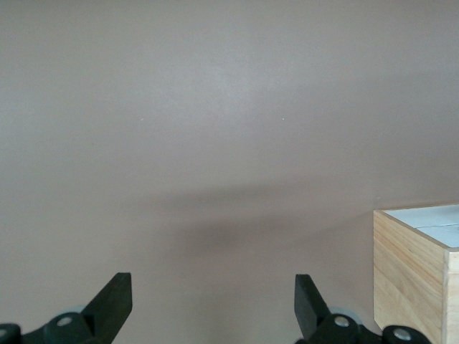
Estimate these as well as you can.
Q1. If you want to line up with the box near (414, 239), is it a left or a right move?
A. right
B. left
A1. A

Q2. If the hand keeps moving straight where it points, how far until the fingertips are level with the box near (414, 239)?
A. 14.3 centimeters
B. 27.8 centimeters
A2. B

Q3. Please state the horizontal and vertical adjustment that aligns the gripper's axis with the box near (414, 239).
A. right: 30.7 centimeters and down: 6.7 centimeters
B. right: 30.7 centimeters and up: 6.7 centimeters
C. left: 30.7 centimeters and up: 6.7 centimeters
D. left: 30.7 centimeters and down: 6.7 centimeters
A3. A

